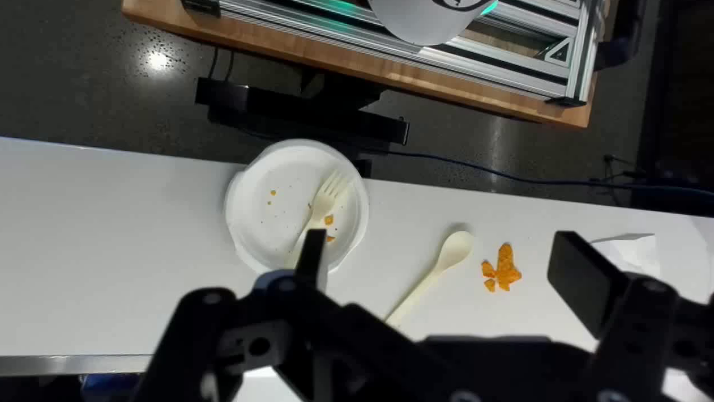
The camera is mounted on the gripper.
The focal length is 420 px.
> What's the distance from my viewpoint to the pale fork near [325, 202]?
It's about 0.454 m away.
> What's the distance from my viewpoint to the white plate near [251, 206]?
It's about 0.437 m away.
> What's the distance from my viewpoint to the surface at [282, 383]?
It's about 0.462 m away.
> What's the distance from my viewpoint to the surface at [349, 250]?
It's about 0.454 m away.
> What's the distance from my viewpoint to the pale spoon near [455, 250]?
It's about 0.497 m away.
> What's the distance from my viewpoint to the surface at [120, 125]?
It's about 1.037 m away.
